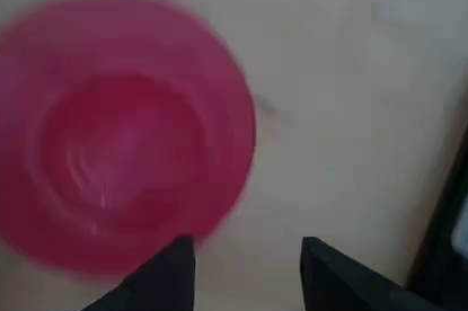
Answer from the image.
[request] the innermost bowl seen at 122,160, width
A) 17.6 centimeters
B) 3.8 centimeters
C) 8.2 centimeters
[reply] C
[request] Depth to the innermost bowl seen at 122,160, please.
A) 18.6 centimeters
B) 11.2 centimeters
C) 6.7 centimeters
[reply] A
